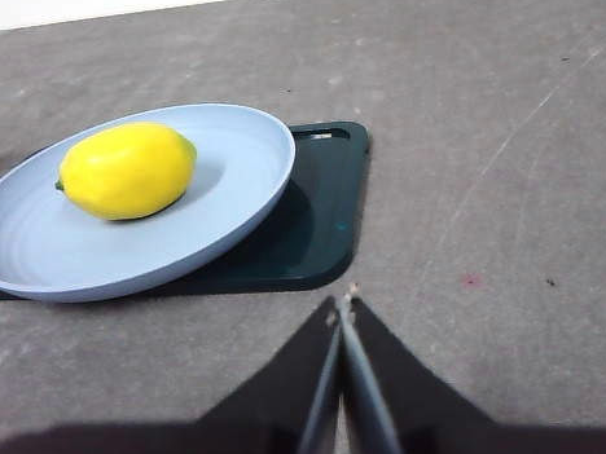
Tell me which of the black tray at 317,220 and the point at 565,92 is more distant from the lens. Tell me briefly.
The more distant is the point at 565,92.
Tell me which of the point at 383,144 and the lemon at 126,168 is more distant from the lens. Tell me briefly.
The more distant is the point at 383,144.
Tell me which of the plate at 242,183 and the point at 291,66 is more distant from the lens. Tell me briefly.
The more distant is the point at 291,66.
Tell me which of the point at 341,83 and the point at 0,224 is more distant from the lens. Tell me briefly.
The more distant is the point at 341,83.
